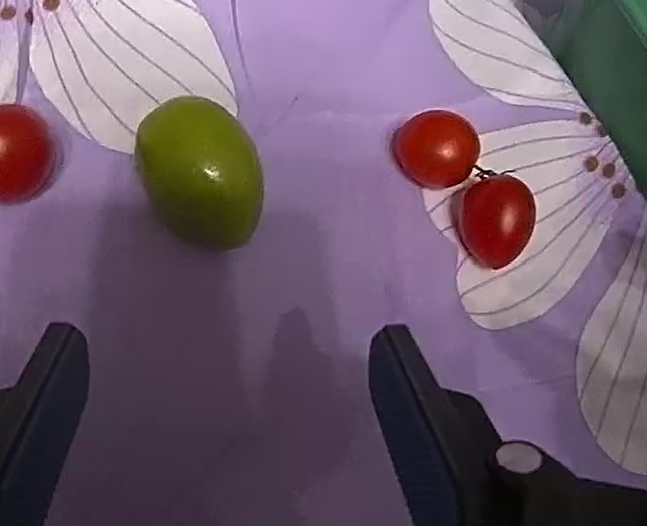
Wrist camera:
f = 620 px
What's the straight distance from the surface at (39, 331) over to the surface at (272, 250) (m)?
about 0.073 m
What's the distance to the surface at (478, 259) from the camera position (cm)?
about 20.7 cm
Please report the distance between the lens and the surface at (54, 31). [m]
about 0.190 m
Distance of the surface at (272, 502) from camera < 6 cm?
nope
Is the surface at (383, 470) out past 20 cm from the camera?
nope
